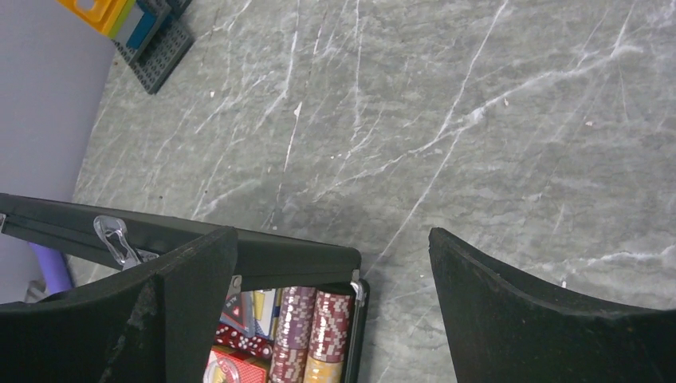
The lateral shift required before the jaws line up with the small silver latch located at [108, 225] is 4.7 in left.
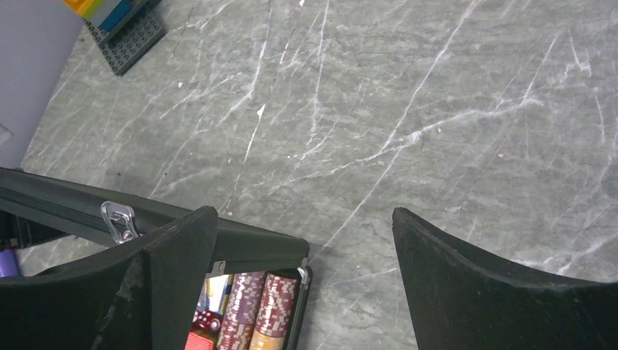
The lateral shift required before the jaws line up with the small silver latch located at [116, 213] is 4.4 in left.
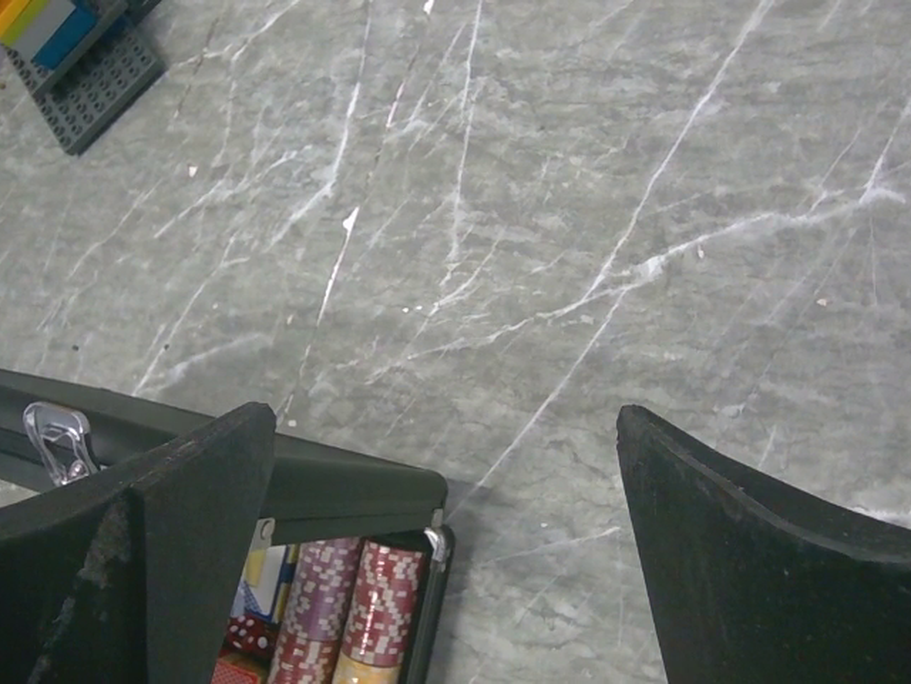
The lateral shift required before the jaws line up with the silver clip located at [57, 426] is 4.9 in left.
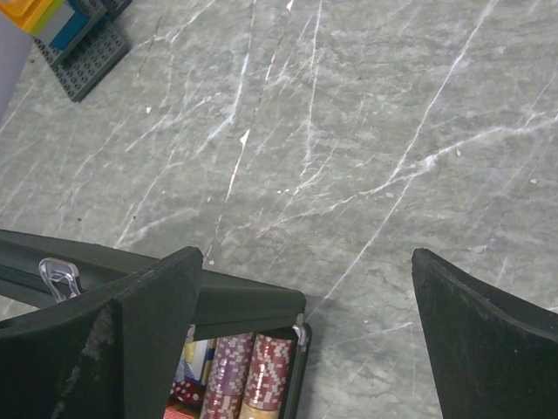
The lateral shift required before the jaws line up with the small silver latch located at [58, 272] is 4.9 in left.
